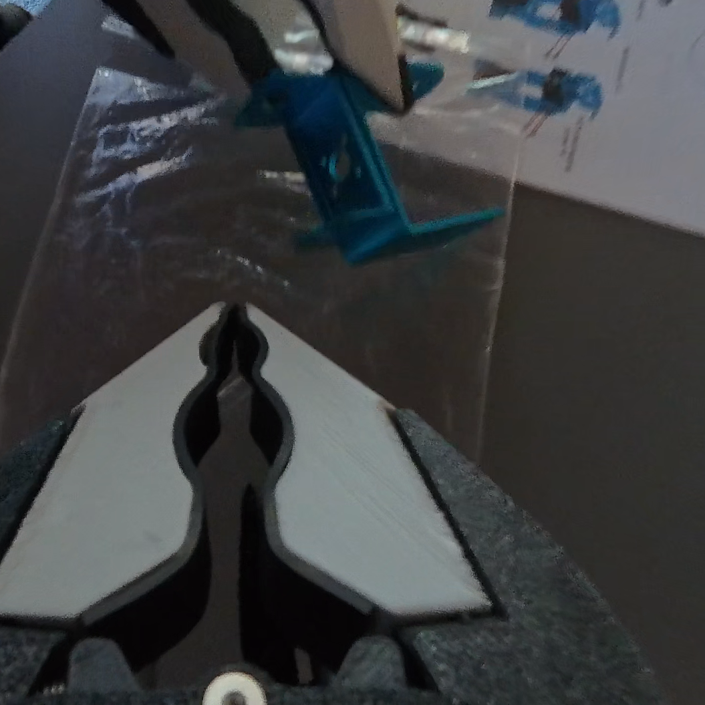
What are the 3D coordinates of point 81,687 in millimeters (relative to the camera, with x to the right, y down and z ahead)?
(-28, 35, 51)

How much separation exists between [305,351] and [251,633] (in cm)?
11.5

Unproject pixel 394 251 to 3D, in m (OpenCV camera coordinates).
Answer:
(0.011, -0.032, 0.179)

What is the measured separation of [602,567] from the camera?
0.670 feet

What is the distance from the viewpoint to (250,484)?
0.608 feet

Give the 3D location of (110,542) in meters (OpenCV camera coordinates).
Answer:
(-0.032, 0.026, 0.066)

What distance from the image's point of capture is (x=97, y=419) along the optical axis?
3.38 inches

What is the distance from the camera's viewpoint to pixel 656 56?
25.6 cm

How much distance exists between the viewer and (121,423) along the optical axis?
86mm

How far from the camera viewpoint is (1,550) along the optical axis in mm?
62

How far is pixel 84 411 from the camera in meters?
0.087

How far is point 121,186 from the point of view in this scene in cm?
20.0

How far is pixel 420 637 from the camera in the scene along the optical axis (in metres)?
0.064
